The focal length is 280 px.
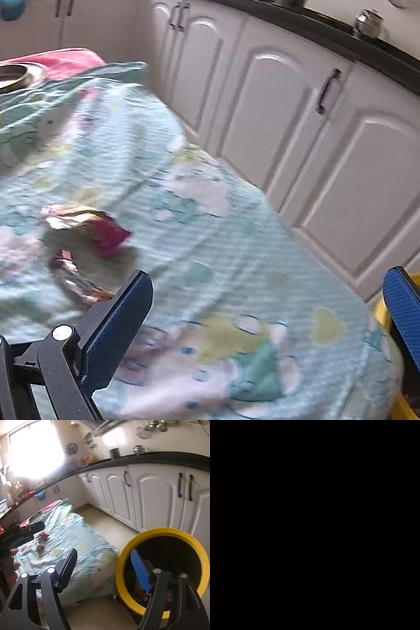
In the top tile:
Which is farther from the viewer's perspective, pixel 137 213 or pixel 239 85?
pixel 239 85

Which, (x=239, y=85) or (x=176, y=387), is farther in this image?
(x=239, y=85)

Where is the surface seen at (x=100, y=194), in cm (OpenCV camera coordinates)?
(-10.2, -1.3, 25.0)

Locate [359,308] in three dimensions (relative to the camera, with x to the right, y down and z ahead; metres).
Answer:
(0.133, 0.093, 0.224)

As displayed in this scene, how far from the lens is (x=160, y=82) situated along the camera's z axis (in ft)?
4.03

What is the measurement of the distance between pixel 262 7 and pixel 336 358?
84.9 cm

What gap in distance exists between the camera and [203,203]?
0.892 ft

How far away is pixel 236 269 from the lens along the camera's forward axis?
0.23 metres

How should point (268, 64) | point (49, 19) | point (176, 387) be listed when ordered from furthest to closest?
1. point (49, 19)
2. point (268, 64)
3. point (176, 387)

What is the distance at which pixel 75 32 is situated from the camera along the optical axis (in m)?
1.10

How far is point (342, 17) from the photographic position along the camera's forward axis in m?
0.95

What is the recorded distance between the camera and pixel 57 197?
0.768 feet

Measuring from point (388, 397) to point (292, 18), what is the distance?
0.80m

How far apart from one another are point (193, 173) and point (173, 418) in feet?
0.74

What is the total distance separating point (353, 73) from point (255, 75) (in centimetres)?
32.2

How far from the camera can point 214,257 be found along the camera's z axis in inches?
9.23

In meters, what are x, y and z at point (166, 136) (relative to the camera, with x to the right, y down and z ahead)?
(-0.054, -0.086, 0.328)

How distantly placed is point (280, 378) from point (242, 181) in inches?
8.31

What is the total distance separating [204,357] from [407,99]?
61.8 centimetres

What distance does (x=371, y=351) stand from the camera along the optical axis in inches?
7.38

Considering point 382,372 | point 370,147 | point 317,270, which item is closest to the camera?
point 382,372

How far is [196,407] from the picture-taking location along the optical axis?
0.472ft
